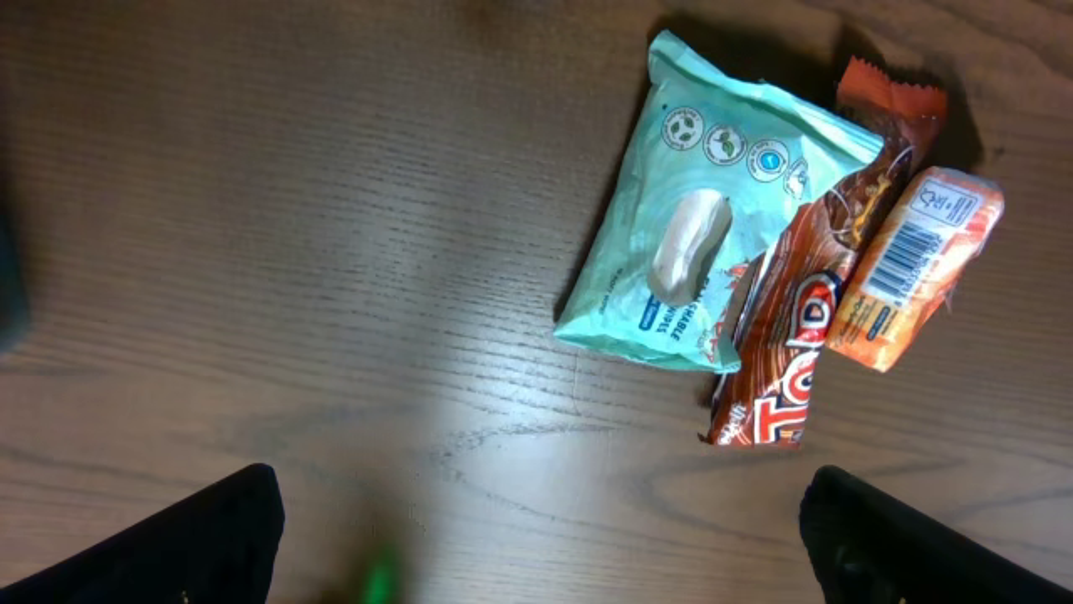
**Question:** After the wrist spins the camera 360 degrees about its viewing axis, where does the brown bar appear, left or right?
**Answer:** right

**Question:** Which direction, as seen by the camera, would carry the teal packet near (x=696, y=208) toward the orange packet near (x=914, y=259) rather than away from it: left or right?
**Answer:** right

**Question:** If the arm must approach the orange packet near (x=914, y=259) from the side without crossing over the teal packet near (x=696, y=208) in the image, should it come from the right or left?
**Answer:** right

